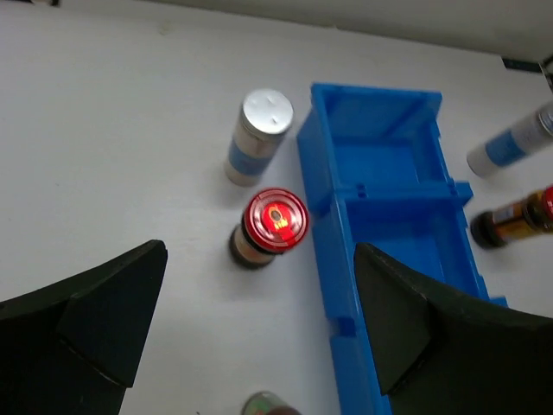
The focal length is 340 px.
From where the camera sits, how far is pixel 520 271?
0.568 metres

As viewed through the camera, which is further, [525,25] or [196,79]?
[525,25]

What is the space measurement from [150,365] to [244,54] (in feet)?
1.595

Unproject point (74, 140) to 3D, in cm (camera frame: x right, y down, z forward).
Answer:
(-26.3, -9.5, 45.2)

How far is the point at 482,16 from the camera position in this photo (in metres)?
0.656

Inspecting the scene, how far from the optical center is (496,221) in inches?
20.69

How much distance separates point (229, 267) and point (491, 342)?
0.407 metres

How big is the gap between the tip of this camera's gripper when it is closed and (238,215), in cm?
32.8

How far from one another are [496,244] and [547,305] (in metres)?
0.145

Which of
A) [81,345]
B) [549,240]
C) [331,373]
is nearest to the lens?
[81,345]

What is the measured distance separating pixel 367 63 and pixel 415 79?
102 mm

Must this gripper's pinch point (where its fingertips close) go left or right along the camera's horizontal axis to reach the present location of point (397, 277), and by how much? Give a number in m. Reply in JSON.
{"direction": "right", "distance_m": 0.043}

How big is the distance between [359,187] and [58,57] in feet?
1.516

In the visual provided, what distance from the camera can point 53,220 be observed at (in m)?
0.413

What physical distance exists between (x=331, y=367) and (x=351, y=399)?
0.050 meters

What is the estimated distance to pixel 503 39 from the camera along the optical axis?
719mm

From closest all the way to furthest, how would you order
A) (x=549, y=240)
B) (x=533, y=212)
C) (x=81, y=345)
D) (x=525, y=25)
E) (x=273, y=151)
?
(x=81, y=345), (x=273, y=151), (x=533, y=212), (x=549, y=240), (x=525, y=25)

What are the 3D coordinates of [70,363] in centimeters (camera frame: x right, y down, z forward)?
(-4.9, 3.7, 8.2)

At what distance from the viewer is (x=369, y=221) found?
1.677 ft

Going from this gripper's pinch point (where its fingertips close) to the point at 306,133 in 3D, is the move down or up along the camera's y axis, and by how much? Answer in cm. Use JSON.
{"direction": "up", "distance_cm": 12.8}

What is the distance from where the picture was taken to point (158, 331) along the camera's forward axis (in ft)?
1.322

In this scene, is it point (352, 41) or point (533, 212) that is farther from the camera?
point (352, 41)

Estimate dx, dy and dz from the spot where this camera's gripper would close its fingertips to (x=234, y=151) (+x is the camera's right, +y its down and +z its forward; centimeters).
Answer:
(-3.9, -9.0, 27.4)

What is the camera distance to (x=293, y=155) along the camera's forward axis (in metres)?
0.529

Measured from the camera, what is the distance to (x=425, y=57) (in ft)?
2.240

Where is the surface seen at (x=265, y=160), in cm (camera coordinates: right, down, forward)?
(-0.5, -6.2, 41.5)

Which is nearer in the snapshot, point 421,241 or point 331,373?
point 331,373
